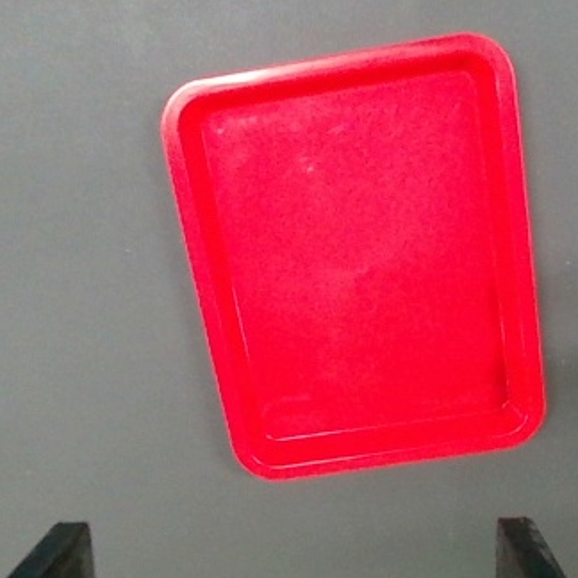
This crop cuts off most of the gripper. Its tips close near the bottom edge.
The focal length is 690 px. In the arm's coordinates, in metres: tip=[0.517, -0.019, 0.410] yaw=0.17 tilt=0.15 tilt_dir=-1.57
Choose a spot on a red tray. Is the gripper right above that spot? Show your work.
Red tray: pixel (348, 188)
Spot straight below the gripper: (340, 260)
Gap right in the image ≈ 0.008 m
Gap up in the image ≈ 0.058 m
Image right, in the arm's axes = (cos(yaw), sin(yaw)) = (cos(0.17), sin(0.17)) = (0.986, 0.169)
Image up, in the arm's axes = (-sin(yaw), cos(yaw)) = (-0.169, 0.986)
Move = gap right × image right + gap up × image up = 0.008 × (0.986, 0.169) + 0.058 × (-0.169, 0.986) = (-0.002, 0.059) m
Goal = tip + move = (0.517, -0.019) + (-0.002, 0.059) = (0.515, 0.040) m
Distance to move = √((-0.002)² + 0.059²) = 0.059 m
Lined up (within 0.02 m)? 0.059 ≥ 0.02, so no
